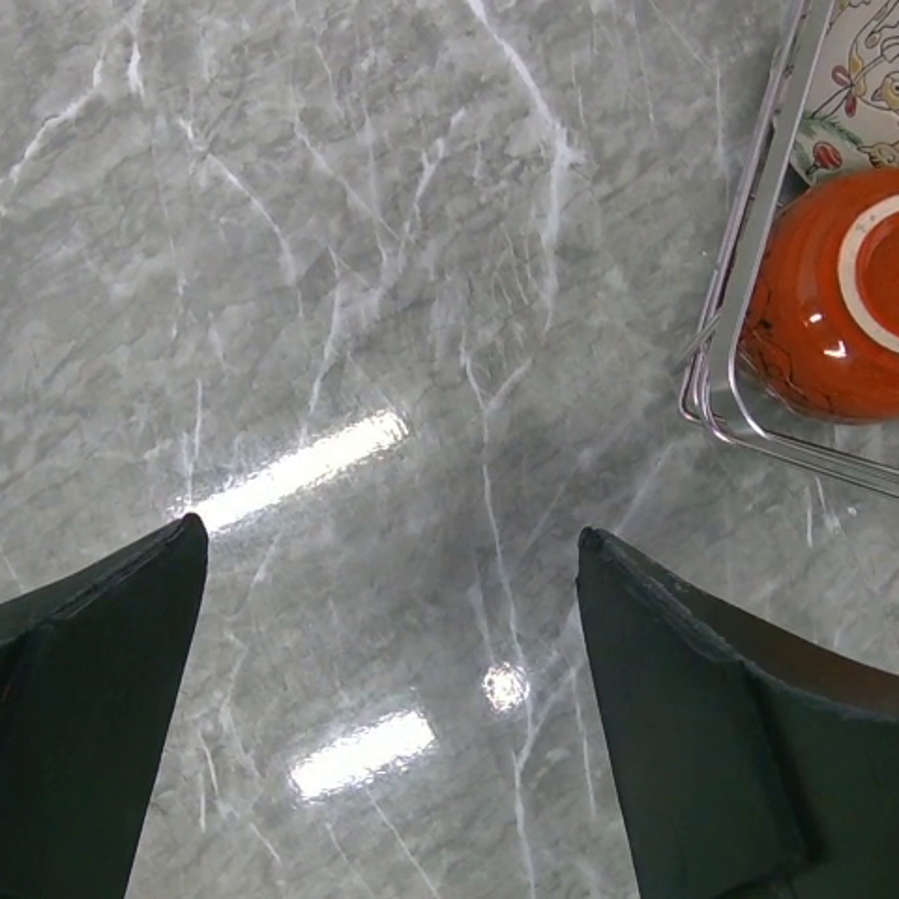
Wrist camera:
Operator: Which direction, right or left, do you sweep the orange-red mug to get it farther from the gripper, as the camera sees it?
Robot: right
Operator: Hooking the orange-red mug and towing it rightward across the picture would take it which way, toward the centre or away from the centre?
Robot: away from the centre
